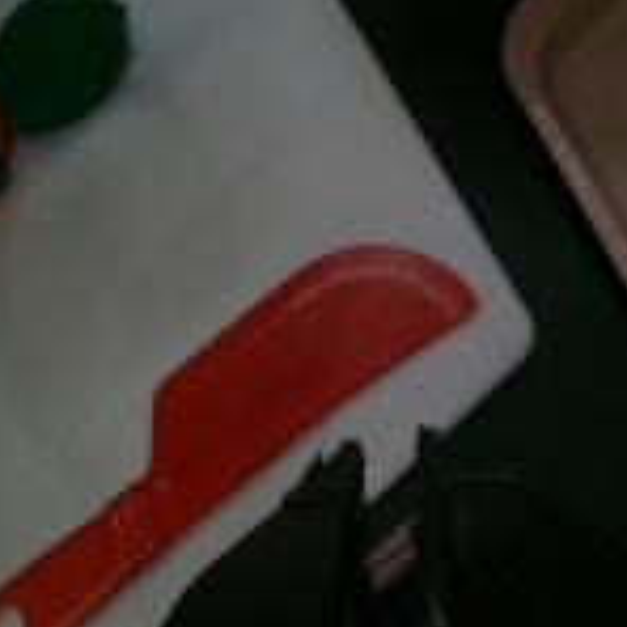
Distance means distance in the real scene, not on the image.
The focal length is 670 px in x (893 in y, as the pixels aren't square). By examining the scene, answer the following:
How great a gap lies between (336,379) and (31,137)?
0.144m

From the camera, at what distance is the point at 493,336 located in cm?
20.6

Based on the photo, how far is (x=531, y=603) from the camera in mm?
78

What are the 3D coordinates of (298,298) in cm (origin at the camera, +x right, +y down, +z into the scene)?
(-0.5, -0.3, 22.5)

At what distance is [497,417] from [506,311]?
25mm

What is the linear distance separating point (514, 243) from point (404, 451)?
6.1 cm

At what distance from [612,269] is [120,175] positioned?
0.570 ft

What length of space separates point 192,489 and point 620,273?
14.4cm

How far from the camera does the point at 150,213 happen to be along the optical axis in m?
0.248

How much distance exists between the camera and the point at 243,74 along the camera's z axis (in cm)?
25.0

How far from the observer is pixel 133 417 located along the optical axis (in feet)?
0.762

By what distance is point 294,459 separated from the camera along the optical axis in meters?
0.215

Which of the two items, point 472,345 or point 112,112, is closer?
point 472,345

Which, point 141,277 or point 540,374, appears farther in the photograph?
point 141,277

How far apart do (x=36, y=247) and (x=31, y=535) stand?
0.080m

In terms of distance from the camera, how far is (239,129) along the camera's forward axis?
0.807 feet

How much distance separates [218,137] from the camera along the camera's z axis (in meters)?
0.247

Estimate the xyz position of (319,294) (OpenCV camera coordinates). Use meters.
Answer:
(0.002, -0.004, 0.223)

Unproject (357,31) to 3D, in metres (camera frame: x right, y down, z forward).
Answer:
(0.016, -0.075, 0.242)

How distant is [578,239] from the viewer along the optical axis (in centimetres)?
20.6
